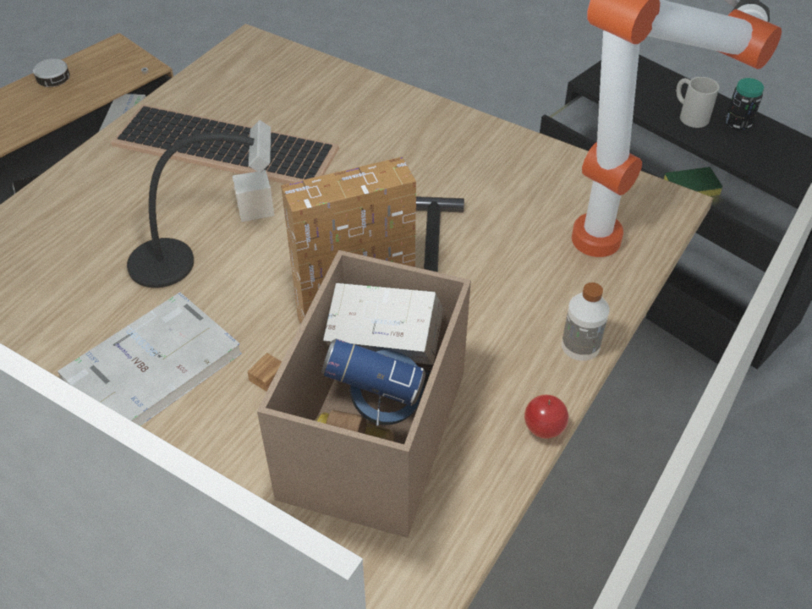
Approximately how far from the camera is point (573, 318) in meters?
1.460

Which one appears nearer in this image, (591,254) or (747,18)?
(747,18)

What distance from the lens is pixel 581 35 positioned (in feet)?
10.911

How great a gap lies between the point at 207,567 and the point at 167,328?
706 millimetres

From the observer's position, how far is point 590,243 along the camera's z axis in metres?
1.649

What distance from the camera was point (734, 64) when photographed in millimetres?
3208

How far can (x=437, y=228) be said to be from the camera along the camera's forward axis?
1687mm

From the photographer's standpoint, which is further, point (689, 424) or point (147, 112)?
point (147, 112)

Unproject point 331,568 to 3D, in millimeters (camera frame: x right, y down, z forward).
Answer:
(-56, 199, 707)

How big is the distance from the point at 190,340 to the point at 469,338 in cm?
45.3

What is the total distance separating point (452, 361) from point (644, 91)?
1185 millimetres

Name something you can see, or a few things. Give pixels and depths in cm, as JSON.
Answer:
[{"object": "bottle", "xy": [585, 323], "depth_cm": 144.9}, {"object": "book", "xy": [153, 360], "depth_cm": 148.1}]

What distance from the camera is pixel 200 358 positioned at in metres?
1.485

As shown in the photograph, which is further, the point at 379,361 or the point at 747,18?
the point at 747,18

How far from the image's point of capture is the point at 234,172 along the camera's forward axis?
1.817 meters

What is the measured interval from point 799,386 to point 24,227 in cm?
179.6

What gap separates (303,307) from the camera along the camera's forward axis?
1473mm

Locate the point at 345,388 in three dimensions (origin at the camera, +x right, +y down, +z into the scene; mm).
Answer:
(-95, 132, 1474)
